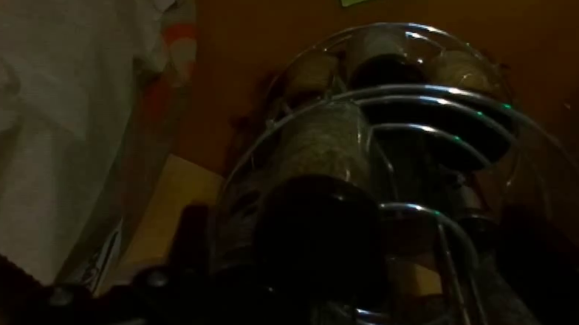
Operator: Quick one: depth of the spot at pixel (x=141, y=244)?
Robot: 34.8 centimetres
Operator: How far off is the dark-lidded spice bottle seen at (x=323, y=195) from whoever took this picture? Not visible? Then just say "none".
Robot: 18.0 centimetres
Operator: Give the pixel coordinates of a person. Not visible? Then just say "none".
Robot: none
